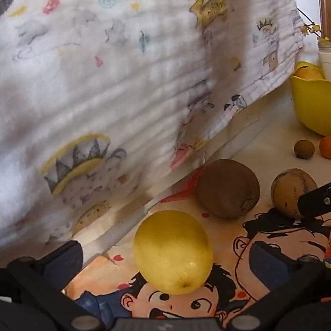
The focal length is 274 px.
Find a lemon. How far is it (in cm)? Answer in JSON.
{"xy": [172, 251], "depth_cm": 16.8}
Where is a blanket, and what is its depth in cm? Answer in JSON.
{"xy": [53, 69], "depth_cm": 8.9}
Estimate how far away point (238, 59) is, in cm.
27.7
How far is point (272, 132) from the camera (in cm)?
40.9
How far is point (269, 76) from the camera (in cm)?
32.2
